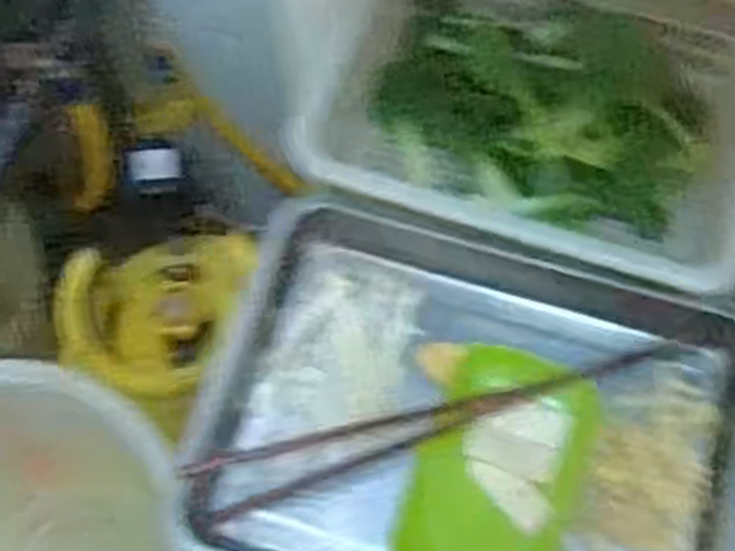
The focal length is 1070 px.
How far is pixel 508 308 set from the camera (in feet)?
2.750

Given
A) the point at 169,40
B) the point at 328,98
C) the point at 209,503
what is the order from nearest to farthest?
1. the point at 209,503
2. the point at 328,98
3. the point at 169,40

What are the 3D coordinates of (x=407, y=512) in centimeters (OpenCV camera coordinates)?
(3.0, 16.9, 77.4)

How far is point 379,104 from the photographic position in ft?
2.883

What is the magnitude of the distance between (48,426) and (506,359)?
45.8cm

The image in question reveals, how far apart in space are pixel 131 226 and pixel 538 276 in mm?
632

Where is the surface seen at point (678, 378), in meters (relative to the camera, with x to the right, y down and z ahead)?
(0.235, 0.078, 0.798)

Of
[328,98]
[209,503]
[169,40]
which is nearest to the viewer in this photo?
[209,503]

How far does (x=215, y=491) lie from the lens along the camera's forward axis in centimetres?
77.0

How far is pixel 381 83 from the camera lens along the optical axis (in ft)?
2.871

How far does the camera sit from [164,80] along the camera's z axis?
116.5cm

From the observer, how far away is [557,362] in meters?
0.815

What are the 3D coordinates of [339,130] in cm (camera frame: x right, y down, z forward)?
(-2.3, -11.9, 87.4)

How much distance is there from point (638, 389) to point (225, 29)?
588 mm

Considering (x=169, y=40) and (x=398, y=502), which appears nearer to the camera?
(x=398, y=502)

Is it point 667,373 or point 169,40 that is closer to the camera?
point 667,373

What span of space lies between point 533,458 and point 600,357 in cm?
9.7

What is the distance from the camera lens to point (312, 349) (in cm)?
81.9

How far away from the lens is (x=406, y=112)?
0.878 metres

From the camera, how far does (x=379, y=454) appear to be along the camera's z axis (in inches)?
31.29

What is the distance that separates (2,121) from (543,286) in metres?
0.472

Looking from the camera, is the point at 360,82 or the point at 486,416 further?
the point at 360,82

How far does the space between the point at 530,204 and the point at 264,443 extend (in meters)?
0.269
